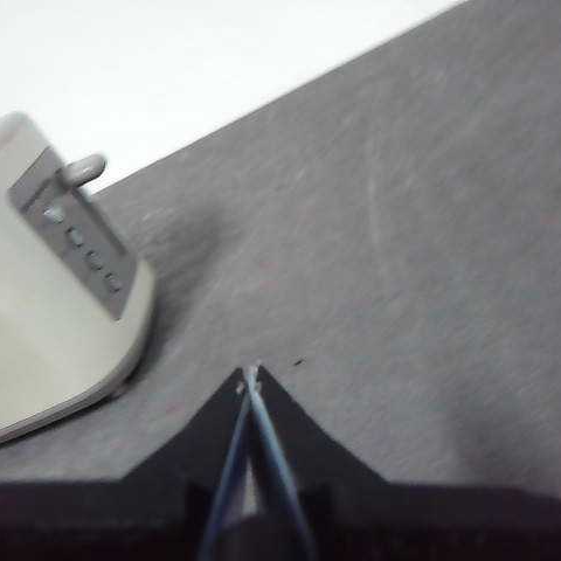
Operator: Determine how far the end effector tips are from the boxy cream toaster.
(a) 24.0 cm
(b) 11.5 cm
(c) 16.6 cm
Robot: a
